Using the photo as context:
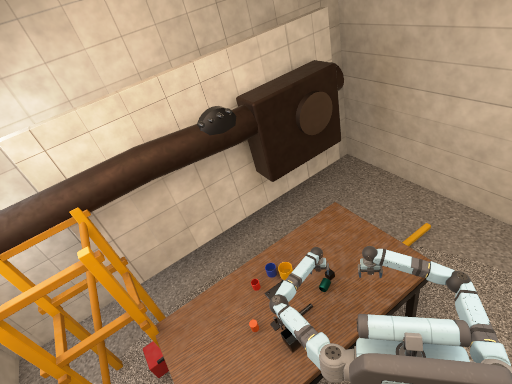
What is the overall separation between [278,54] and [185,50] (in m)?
0.785

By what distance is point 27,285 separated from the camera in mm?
1950

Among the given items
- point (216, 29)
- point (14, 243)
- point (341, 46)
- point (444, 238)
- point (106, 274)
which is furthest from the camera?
point (341, 46)

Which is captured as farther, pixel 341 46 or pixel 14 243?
pixel 341 46

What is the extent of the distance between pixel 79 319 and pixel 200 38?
2.971m

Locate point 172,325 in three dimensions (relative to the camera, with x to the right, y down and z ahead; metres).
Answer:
(-0.558, 0.892, 2.070)

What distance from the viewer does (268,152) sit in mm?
2545

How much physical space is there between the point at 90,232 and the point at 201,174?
96.4cm

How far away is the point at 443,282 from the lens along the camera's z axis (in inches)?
57.33

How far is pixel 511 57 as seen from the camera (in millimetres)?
2241

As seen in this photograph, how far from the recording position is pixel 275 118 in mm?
2437

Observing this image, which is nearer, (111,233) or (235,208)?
(111,233)

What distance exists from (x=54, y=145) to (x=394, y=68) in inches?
118.94

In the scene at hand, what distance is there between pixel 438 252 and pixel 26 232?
3.207 meters

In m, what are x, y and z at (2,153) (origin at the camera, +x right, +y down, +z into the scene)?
(-1.829, -0.278, 2.234)

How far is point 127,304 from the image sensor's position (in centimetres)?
181.1

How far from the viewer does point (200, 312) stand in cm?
209.8

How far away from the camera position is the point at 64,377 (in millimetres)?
1766

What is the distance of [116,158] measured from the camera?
6.645ft

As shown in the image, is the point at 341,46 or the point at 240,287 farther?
the point at 341,46

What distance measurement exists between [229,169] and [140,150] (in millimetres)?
895

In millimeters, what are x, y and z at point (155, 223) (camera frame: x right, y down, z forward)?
(-843, 264, 2598)

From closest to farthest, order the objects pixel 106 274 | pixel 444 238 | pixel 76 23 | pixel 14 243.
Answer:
pixel 106 274 → pixel 14 243 → pixel 76 23 → pixel 444 238
